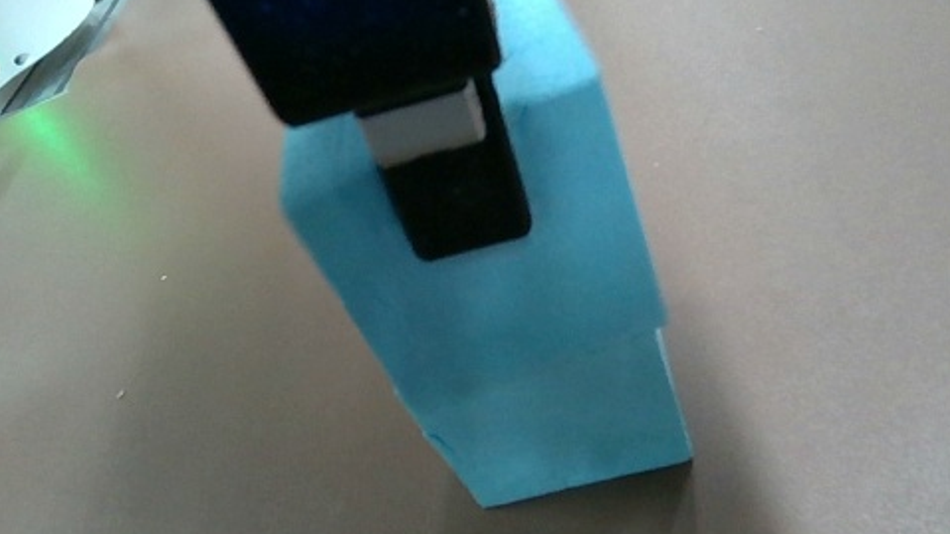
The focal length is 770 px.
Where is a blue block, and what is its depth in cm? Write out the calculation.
Pixel: (522, 352)
Edge pixels: (369, 344), (631, 195)
Size in pixels = √((631 − 369)² + (344 − 195)²) = 301 px
Physical size ≈ 6.3 cm
Distance from the camera = focal length × physical size ÷ size in pixels = 770 × 6.3 ÷ 301 = 16.1 cm
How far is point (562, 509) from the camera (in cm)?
21.4
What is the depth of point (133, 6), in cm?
66.0
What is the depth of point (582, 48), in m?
0.127
